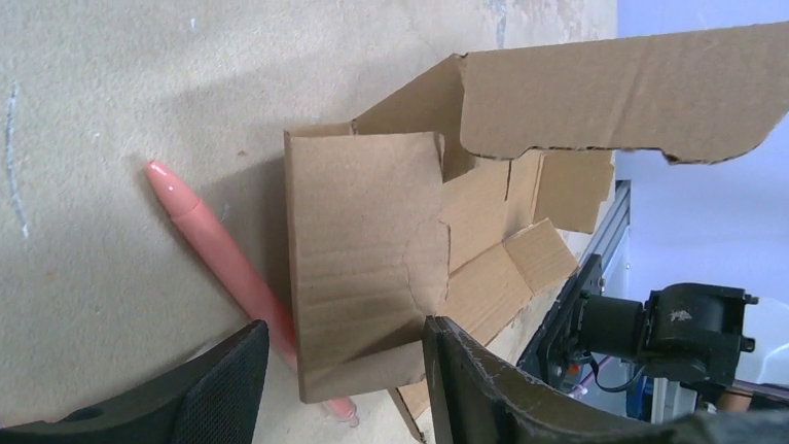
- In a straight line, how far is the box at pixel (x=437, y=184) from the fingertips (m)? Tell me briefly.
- 0.053 m.
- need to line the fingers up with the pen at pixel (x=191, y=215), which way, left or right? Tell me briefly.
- Left, no doubt.
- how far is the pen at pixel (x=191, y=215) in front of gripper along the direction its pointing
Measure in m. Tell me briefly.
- About 0.016 m along the axis.
